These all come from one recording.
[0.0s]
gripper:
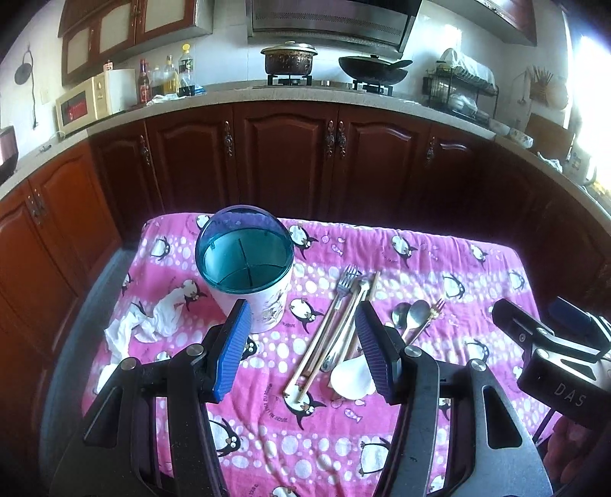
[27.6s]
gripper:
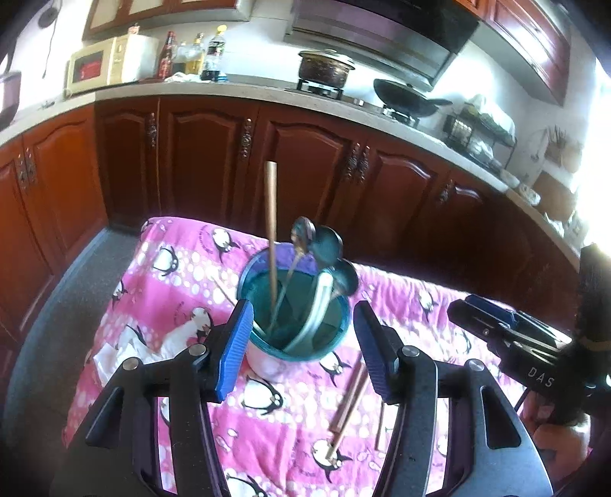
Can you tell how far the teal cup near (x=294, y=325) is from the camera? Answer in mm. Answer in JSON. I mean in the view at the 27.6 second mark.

{"estimate_mm": 253}

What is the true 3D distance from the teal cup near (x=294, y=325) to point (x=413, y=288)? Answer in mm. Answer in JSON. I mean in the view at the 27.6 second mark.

{"estimate_mm": 254}

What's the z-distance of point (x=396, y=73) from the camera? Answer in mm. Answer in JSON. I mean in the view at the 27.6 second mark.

{"estimate_mm": 956}

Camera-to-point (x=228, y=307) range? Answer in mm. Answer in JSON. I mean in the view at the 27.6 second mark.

{"estimate_mm": 327}

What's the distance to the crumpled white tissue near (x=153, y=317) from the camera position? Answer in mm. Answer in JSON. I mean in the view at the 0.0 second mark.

{"estimate_mm": 287}

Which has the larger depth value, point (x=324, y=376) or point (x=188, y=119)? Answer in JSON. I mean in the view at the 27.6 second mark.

{"estimate": "point (x=188, y=119)"}

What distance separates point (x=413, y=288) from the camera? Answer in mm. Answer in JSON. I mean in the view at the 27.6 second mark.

{"estimate_mm": 393}

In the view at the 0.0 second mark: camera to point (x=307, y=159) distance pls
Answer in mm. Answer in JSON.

{"estimate_mm": 888}

